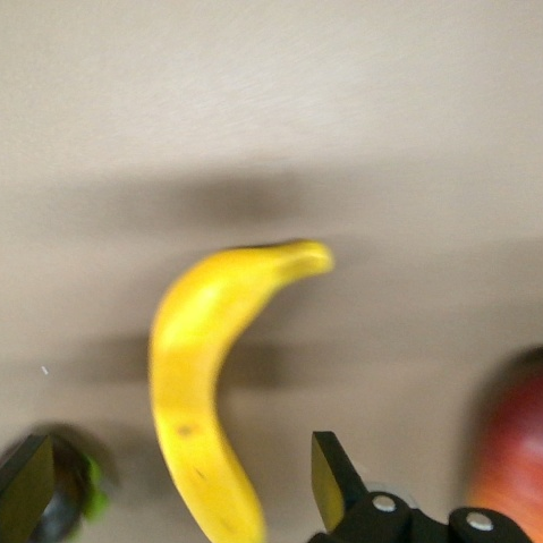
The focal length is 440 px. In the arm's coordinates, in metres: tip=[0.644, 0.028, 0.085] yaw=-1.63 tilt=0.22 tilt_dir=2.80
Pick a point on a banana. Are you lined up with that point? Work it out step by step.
Banana: at (192, 363)
Spot straight below the gripper: (197, 375)
Offset right in the image ≈ -0.002 m
Offset up in the image ≈ 0.007 m
Image right, in the arm's axes = (cos(yaw), sin(yaw)) = (cos(-1.63), sin(-1.63)) = (-0.059, -0.998)
Image up, in the arm's axes = (-sin(yaw), cos(yaw)) = (0.998, -0.059)
Move = offset right * image right + offset up * image up = -0.002 * (-0.059, -0.998) + 0.007 * (0.998, -0.059) = (0.007, 0.002) m
Goal = tip + move = (0.644, 0.028) + (0.007, 0.002) = (0.651, 0.030) m
Length of the move = sqrt(0.007^2 + 0.002^2) = 0.007 m
Lined up (within 0.02 m)? 0.007 < 0.02, so yes
